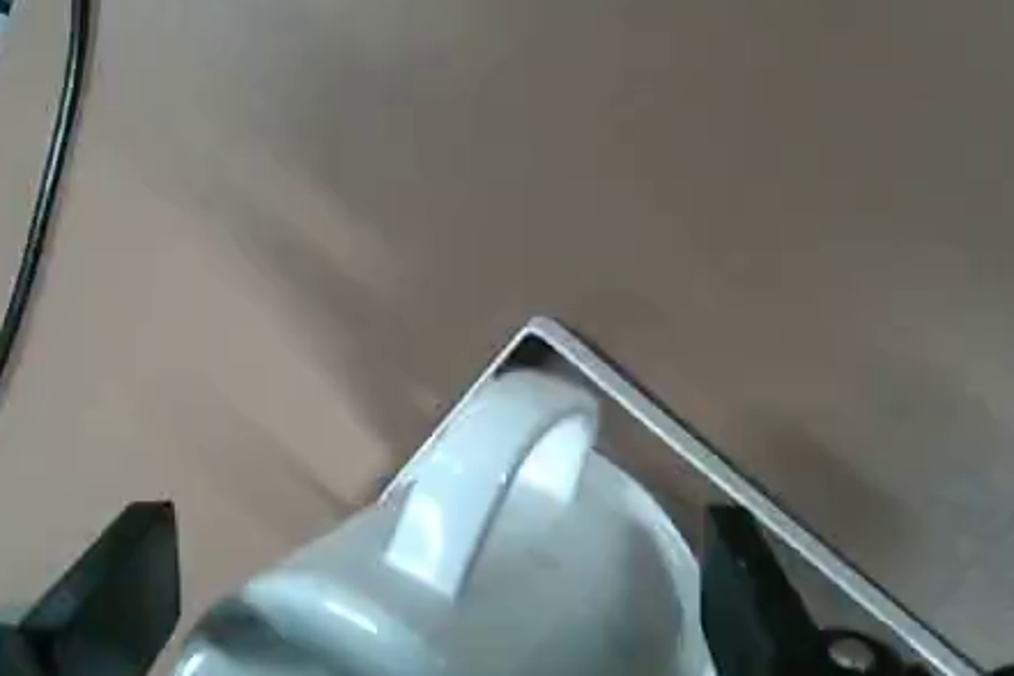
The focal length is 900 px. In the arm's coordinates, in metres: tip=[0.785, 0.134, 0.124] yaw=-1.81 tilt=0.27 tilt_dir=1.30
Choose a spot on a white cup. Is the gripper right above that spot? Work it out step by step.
White cup: pixel (486, 665)
Going straight down, the gripper lands at: (444, 518)
Gap right in the picture ~ 0.012 m
Gap up in the picture ~ -0.016 m
Picture right, in the arm's axes = (cos(yaw), sin(yaw)) = (cos(-1.81), sin(-1.81)) = (-0.237, -0.972)
Picture up, in the arm's axes = (-sin(yaw), cos(yaw)) = (0.972, -0.237)
Move = gap right * picture right + gap up * picture up = 0.012 * (-0.237, -0.972) + (-0.016) * (0.972, -0.237) = (-0.018, -0.008) m
New position = tip + move = (0.785, 0.134) + (-0.018, -0.008) = (0.767, 0.126) m
Length of the move = sqrt((-0.018)**2 + (-0.008)**2) = 0.01970 m
Lined up (within 0.02 m)? 0.01970 < 0.02, so yes
